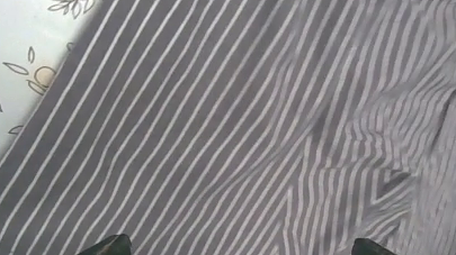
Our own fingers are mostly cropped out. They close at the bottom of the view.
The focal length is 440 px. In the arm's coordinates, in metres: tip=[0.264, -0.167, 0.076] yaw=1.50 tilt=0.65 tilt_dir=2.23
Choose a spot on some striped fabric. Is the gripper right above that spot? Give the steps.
Striped fabric: pixel (289, 89)
Where the gripper would land: (175, 182)
Offset right in the picture ≈ 0.058 m
Offset up in the picture ≈ 0.036 m
Picture right, in the arm's axes = (cos(yaw), sin(yaw)) = (cos(1.50), sin(1.50)) = (0.071, 0.997)
Picture up, in the arm's axes = (-sin(yaw), cos(yaw)) = (-0.997, 0.071)
Move = offset right × picture right + offset up × picture up = 0.058 × (0.071, 0.997) + 0.036 × (-0.997, 0.071) = (-0.032, 0.060) m
Target = tip + move = (0.264, -0.167) + (-0.032, 0.060) = (0.232, -0.107) m
Distance to move = √((-0.032)² + 0.060²) = 0.068 m
Lined up (within 0.02 m)? 0.068 ≥ 0.02, so no
